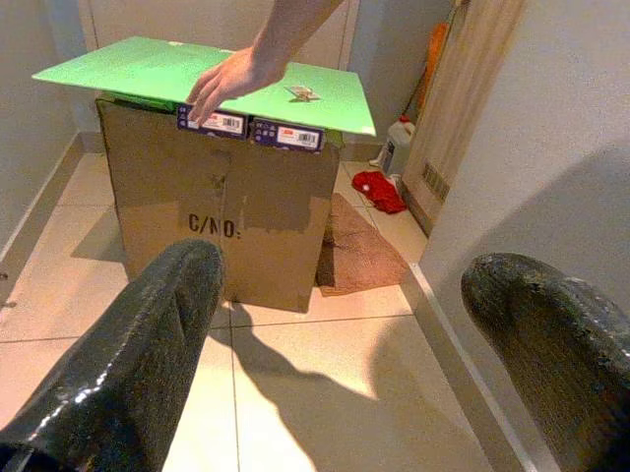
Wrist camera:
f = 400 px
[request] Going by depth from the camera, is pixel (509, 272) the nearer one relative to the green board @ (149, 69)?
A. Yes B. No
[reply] A
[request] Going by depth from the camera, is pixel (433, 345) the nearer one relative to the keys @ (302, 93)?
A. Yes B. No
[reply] B
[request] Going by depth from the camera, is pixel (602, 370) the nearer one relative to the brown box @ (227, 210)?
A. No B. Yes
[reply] B
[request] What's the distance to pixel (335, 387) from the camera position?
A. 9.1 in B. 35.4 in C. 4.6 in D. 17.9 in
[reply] B
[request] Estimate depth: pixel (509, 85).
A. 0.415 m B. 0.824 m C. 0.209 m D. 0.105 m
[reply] B
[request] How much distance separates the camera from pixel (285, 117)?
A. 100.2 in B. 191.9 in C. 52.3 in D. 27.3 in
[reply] D
